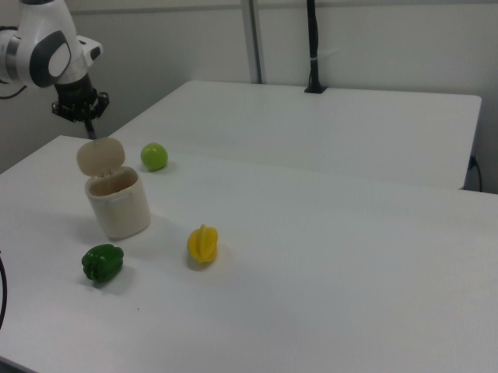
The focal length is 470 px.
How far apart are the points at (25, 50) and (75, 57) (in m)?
0.135
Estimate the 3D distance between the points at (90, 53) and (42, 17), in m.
0.158
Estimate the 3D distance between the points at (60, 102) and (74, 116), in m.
0.053
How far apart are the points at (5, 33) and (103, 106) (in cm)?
28.6
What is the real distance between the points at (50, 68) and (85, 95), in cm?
17.7
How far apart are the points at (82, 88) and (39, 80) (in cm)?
16.5
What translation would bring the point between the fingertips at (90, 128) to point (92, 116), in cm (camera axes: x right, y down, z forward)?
1.8, -2.2, -4.4
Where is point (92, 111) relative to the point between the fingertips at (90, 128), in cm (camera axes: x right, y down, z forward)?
1.7, -3.6, -3.9
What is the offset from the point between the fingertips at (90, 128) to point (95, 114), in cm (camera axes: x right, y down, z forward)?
2.6, -2.7, -4.6
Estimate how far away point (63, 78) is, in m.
0.969
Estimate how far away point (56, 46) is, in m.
0.859
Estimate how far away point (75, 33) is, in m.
0.930
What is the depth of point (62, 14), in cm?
88.1
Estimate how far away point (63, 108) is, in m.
1.078
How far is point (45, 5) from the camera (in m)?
0.847
